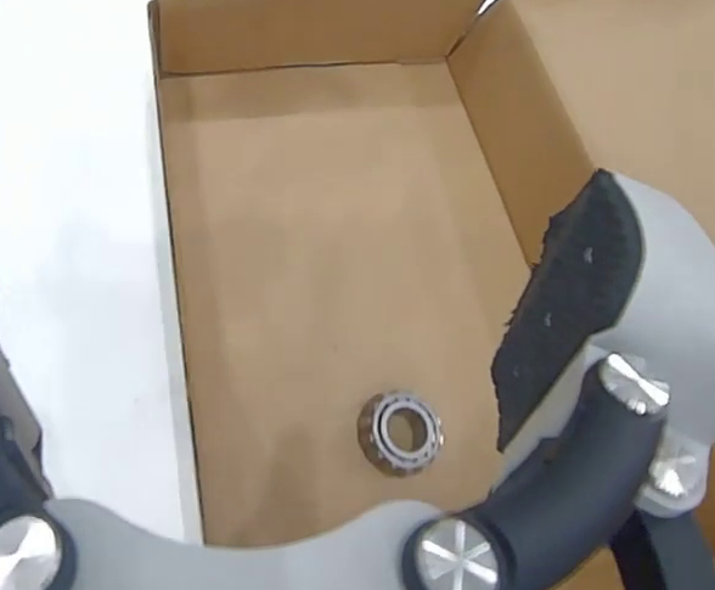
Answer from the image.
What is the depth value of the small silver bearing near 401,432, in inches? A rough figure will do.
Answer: 12 in.
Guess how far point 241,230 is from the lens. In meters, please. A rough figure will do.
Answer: Around 0.32 m.
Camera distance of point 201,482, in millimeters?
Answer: 278 mm or so.
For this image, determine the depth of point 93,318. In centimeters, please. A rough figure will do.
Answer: Looks like 29 cm.
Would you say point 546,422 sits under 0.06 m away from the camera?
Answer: No.
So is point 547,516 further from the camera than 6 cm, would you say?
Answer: Yes.
